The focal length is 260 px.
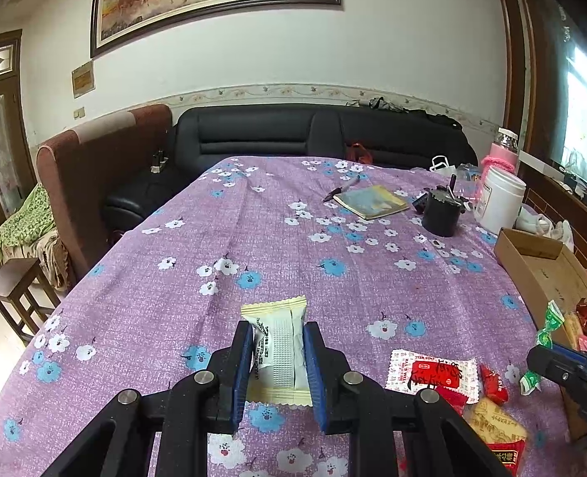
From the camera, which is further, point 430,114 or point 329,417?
point 430,114

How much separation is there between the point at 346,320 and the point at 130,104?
2.100 m

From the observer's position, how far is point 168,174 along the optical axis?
4.215 feet

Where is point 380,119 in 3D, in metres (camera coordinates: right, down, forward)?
(0.488, -0.671, 1.260)

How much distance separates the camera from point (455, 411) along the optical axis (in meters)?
0.052

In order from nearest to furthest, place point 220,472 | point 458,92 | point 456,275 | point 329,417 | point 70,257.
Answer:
point 329,417 < point 220,472 < point 456,275 < point 70,257 < point 458,92

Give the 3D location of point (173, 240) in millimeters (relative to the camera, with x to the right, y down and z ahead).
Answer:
(-144, 1, 284)

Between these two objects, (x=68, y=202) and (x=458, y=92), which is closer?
(x=68, y=202)

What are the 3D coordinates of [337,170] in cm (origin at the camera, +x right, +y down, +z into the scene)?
(9.4, -14.5, 52.9)

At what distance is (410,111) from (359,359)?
5.206ft

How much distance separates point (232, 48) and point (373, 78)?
0.890 meters

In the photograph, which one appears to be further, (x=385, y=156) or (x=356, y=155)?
(x=385, y=156)

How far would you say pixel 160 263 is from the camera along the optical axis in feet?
0.824

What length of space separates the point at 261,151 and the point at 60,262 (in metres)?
1.246

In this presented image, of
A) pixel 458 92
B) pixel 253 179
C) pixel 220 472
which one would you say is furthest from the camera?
pixel 458 92

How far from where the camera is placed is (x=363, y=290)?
236 millimetres

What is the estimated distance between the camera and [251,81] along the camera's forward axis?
4.549 feet

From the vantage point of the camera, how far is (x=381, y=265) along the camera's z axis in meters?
0.266

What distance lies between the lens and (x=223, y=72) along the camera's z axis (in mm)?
1357

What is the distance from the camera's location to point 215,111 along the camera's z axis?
53.00 inches

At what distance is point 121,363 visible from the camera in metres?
0.149

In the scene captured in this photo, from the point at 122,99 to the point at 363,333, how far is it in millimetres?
2181

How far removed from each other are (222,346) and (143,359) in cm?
6.6
